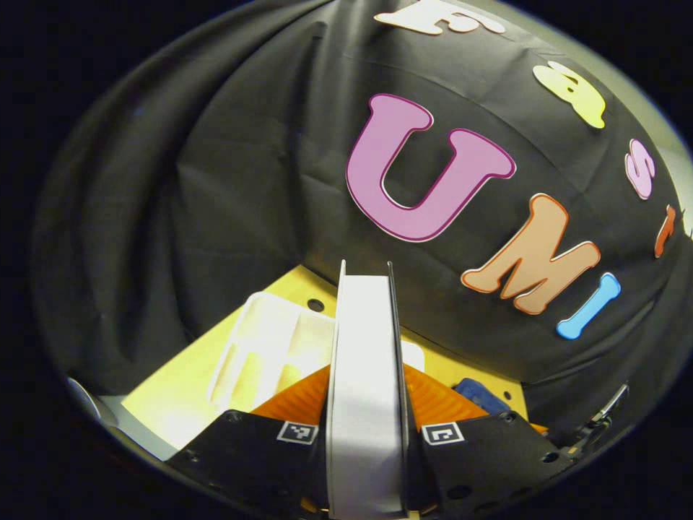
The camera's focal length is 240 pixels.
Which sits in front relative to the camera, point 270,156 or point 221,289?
point 270,156
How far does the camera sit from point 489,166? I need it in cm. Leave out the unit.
31
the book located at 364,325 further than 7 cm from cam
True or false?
True.
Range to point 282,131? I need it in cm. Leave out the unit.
42
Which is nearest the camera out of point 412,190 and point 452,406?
point 452,406
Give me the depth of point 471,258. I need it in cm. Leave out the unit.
43
